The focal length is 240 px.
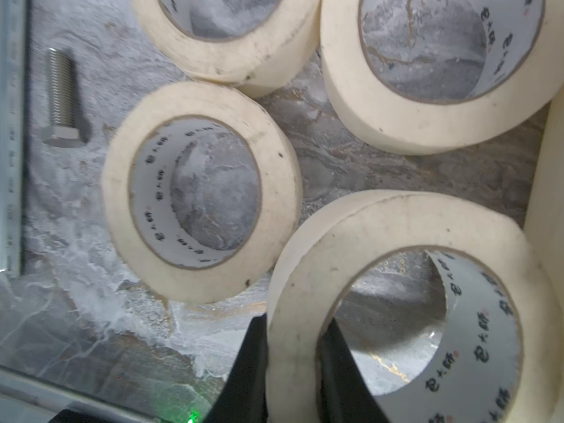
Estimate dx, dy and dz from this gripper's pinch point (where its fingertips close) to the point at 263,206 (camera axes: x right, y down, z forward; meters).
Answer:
(-0.015, -0.048, 0.029)

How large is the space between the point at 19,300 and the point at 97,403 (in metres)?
0.102

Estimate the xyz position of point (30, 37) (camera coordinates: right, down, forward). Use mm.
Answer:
(-197, -128, 190)

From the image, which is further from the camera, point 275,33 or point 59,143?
point 59,143

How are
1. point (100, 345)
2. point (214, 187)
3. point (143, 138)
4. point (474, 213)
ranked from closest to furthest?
point (474, 213), point (143, 138), point (214, 187), point (100, 345)

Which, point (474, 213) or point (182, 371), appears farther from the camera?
point (182, 371)

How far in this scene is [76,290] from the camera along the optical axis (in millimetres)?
199

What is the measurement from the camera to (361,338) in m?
0.156

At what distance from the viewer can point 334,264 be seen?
6.8 cm

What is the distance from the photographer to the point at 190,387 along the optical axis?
184 mm

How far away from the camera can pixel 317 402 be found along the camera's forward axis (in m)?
0.062

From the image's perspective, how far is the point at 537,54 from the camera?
9.4 centimetres

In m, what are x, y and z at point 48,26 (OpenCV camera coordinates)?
(-0.180, -0.135, 0.187)

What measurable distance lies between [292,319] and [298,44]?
0.124 meters

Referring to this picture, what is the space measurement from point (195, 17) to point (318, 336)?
0.652 feet

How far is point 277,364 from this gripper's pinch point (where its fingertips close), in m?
0.029

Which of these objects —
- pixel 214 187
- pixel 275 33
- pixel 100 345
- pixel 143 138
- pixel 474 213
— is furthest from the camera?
pixel 100 345

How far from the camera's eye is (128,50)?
0.175m

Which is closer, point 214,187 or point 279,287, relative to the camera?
point 279,287

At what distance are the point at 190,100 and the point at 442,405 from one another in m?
0.174

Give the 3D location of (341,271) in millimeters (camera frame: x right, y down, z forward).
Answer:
(17, 16, 68)

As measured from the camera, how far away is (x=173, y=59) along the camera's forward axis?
130mm

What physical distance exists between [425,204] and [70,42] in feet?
0.862

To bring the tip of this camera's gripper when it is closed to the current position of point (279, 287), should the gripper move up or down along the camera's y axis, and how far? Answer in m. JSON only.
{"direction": "up", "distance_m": 0.024}

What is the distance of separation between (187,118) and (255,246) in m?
0.077

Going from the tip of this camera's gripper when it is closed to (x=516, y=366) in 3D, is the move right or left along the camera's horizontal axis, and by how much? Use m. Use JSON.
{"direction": "right", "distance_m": 0.069}

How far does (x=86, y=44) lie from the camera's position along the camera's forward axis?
0.595ft
